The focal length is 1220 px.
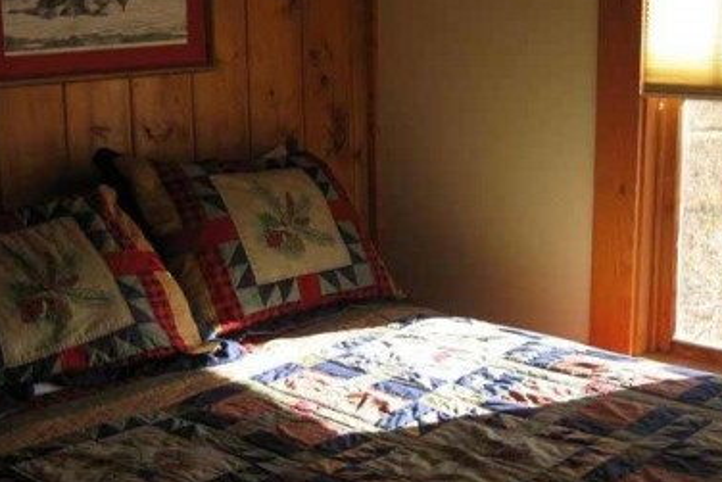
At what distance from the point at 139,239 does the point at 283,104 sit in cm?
83

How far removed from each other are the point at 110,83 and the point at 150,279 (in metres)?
0.61

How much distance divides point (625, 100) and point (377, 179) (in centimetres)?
91

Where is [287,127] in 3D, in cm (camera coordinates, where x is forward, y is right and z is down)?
(343, -21, -32)

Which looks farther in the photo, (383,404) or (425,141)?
(425,141)

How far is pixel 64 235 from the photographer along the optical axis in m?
2.60

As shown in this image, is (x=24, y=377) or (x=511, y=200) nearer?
(x=24, y=377)

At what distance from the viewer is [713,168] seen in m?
2.99

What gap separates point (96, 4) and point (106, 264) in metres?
0.70

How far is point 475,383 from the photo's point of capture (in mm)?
2509

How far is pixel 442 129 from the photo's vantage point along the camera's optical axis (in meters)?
3.51

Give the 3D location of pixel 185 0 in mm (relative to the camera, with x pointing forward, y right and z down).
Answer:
(3127, -445, -609)

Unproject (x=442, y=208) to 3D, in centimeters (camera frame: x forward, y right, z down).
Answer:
(354, 24, -10)

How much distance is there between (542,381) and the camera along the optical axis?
2.51m

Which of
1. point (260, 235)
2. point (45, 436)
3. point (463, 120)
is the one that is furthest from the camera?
point (463, 120)

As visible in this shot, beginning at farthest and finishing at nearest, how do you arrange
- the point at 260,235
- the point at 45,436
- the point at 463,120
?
the point at 463,120
the point at 260,235
the point at 45,436

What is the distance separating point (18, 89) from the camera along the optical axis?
285 centimetres

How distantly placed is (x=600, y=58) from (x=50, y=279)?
146 cm

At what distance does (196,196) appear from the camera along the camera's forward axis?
9.50ft

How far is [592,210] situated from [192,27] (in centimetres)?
113

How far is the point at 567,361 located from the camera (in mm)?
2621

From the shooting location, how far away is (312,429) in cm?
231

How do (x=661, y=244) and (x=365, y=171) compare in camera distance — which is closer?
(x=661, y=244)
